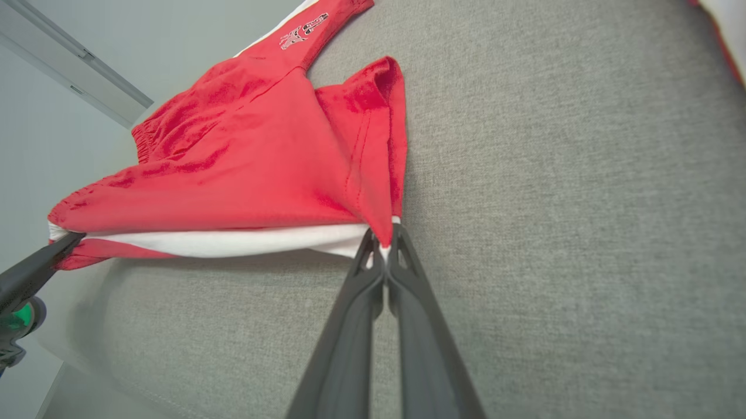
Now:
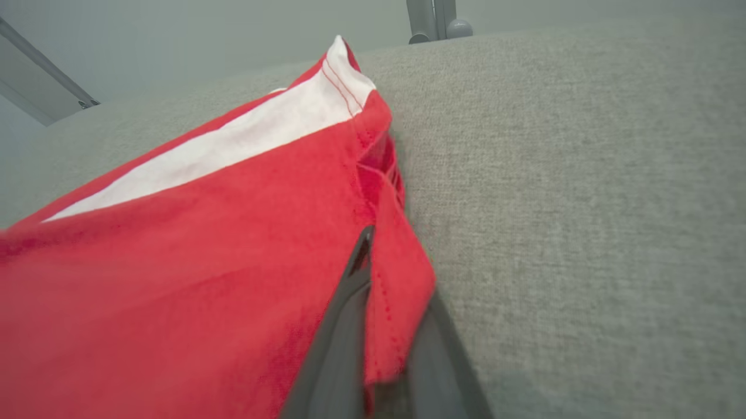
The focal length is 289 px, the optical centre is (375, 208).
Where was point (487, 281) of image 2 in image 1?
[372, 17]
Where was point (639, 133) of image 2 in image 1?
out of view
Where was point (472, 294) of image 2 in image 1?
[367, 22]
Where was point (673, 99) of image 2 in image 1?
out of view
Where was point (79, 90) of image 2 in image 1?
[142, 101]
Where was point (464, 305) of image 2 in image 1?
[364, 25]
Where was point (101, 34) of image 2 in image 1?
[159, 48]
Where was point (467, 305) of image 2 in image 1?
[365, 24]
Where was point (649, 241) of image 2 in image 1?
out of view
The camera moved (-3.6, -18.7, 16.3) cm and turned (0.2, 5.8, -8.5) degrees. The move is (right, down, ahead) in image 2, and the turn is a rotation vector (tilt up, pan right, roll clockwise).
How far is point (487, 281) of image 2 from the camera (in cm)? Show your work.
Same point in image 1: (372, 17)
Lens distortion: small
With the camera's turn undone = (372, 17) rotated by (-0.2, -5.8, 8.5) degrees = (371, 18)
Shift in y = 18 − 281 = -263 px
Pixels from centre = 18 − 208 = -190 px
Depth = (focal length × move down − pixels from centre × move ahead) / shift = (289 × (-18.7) − (-190) × 16.3) / (-263) = (-5404.3 − (-3097)) / (-263) = -2307.3 / (-263) = 8.8 cm
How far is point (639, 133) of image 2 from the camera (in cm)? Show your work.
Same point in image 1: out of view, so can't triangulate
Depth ≈ 10.1 cm
